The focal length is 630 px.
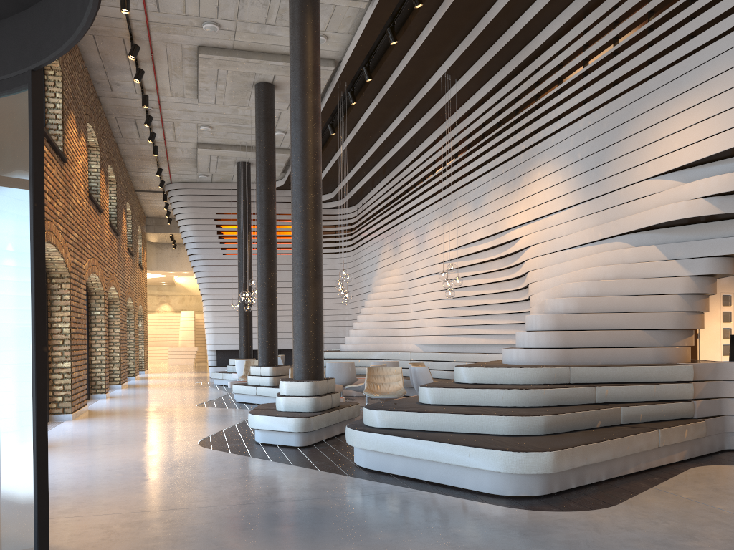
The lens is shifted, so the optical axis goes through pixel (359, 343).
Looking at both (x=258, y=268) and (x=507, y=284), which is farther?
(x=258, y=268)

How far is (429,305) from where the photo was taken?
13.1m

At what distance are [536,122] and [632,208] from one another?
258 cm

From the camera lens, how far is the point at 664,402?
6109 millimetres

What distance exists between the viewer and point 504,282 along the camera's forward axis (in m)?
10.8

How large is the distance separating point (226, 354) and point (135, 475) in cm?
1542

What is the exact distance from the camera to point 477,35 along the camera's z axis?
9184mm

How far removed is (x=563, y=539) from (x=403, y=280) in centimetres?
1122

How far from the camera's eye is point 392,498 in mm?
4694

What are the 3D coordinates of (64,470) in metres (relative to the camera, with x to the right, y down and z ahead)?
(-2.73, 1.18, 5.85)

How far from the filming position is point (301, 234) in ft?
24.7

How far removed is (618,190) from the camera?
23.7ft

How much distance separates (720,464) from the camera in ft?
19.2

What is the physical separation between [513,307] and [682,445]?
5108mm

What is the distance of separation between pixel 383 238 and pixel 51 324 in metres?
8.90

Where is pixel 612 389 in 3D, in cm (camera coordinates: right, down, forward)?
(240, 44, 599)

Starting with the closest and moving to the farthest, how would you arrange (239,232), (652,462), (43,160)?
(43,160)
(652,462)
(239,232)

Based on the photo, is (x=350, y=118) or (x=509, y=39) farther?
(x=350, y=118)

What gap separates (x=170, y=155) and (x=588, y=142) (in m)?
12.3

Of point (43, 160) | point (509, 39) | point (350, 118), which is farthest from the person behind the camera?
point (350, 118)

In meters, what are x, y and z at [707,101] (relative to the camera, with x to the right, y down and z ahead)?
(3.28, -2.29, 5.96)

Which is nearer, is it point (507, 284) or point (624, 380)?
point (624, 380)

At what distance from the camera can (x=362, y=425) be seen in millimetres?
6036
